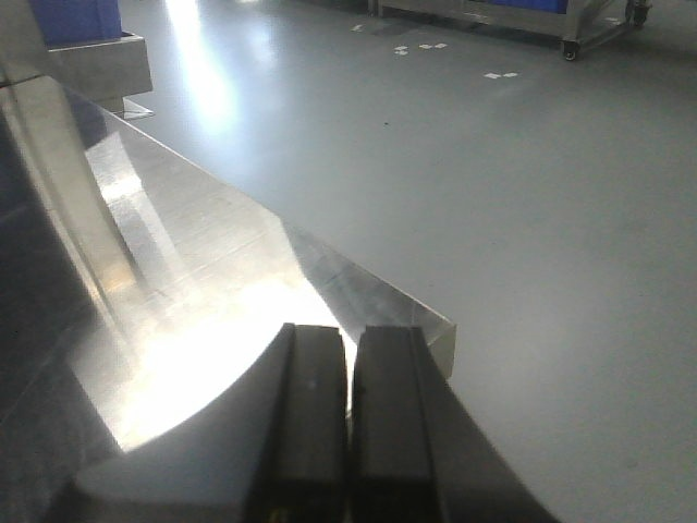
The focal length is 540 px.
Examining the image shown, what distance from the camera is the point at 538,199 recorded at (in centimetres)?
168.6

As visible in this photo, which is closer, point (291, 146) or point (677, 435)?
point (677, 435)

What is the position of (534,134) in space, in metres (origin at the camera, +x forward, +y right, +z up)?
(2.021, 0.749, 0.383)

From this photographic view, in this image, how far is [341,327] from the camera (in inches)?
11.67

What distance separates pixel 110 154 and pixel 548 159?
1.70 m

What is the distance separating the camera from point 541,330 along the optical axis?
125.6 cm

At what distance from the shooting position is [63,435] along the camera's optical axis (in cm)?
25.3

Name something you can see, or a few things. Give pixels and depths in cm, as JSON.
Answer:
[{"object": "steel desk", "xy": [219, 241], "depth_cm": 36.5}]

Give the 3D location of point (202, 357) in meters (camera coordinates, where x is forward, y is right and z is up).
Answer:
(0.286, -0.069, -0.063)

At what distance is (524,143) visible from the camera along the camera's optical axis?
197.3 centimetres

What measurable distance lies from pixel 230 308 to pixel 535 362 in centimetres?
103.2

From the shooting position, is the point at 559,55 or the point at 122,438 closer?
the point at 122,438

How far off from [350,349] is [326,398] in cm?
19.4

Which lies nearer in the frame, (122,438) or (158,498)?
(158,498)

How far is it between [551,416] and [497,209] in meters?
0.73

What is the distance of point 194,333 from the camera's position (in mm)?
299

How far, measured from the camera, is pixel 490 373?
3.844 feet

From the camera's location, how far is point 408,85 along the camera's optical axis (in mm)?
2493
